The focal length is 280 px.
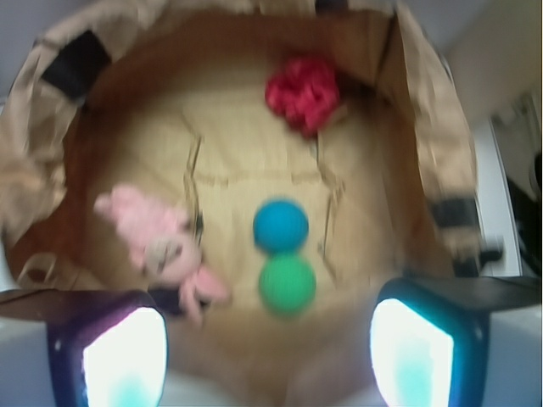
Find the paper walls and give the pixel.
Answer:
(424, 128)

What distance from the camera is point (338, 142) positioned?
0.230 metres

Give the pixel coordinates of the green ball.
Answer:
[288, 285]

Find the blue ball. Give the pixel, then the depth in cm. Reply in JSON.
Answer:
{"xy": [282, 226], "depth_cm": 19.5}

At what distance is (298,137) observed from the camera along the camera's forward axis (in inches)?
9.15
